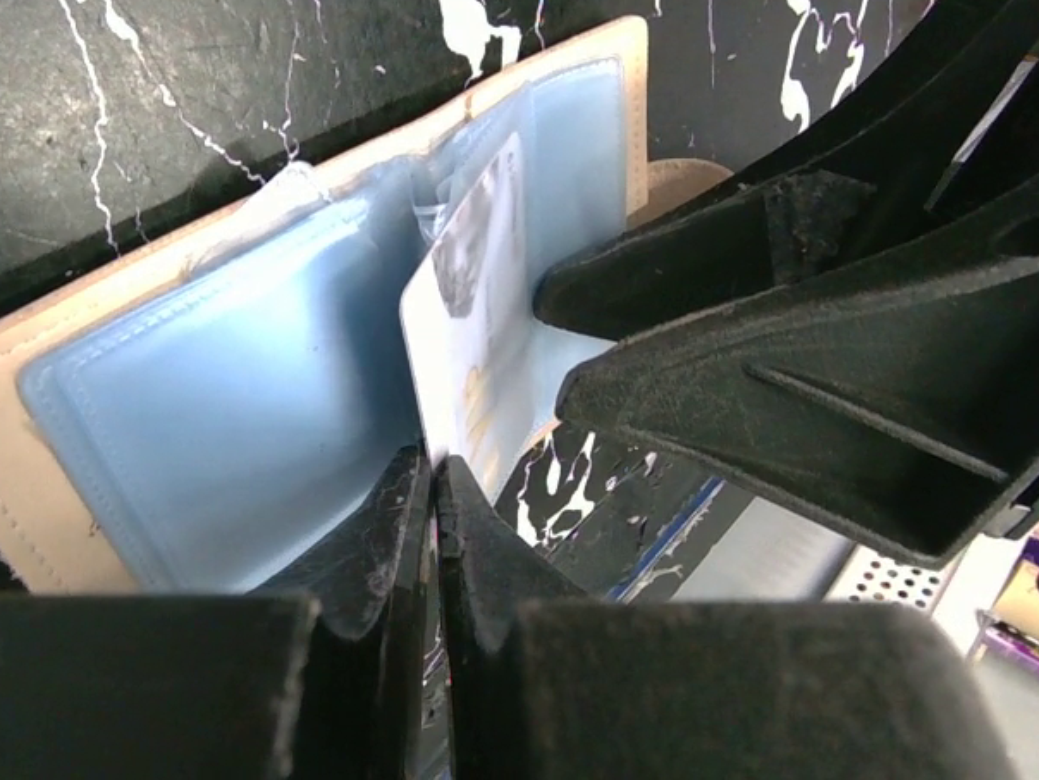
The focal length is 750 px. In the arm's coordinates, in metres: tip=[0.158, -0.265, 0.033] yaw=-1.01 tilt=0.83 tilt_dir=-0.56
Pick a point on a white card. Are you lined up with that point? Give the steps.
White card: pixel (468, 359)
Where the gripper would land if lowered straight down: (369, 423)
Error right in the image ~ 0.013 m
Error up in the image ~ 0.017 m
Image right, in the arm's axes = (cos(yaw), sin(yaw)) = (cos(-1.01), sin(-1.01)) = (0.532, -0.847)
Image up, in the arm's axes = (-sin(yaw), cos(yaw)) = (0.847, 0.532)
Move = error right * image right + error up * image up = 0.013 * (0.532, -0.847) + 0.017 * (0.847, 0.532) = (0.021, -0.002) m
New position = tip + move = (0.158, -0.265) + (0.021, -0.002) = (0.179, -0.267) m
Distance to move = sqrt(0.021**2 + (-0.002)**2) = 0.021 m
Lined up (within 0.02 m)? 0.021 >= 0.02, so no
